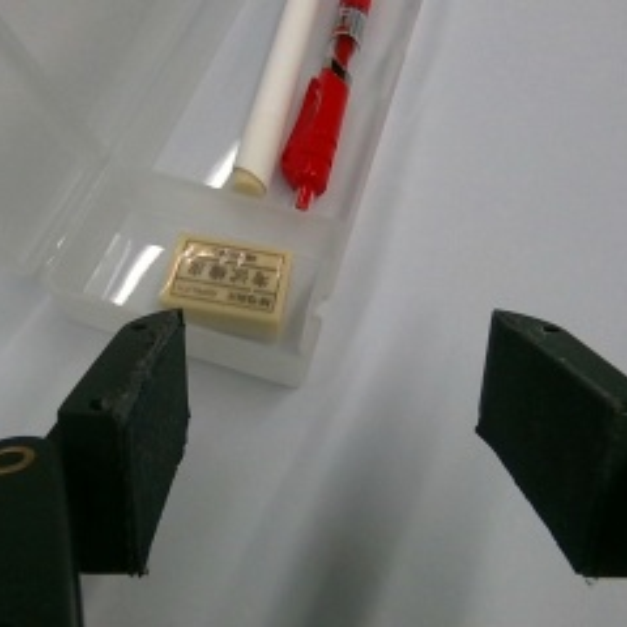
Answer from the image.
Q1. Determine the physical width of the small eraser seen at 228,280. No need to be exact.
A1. 3 centimetres

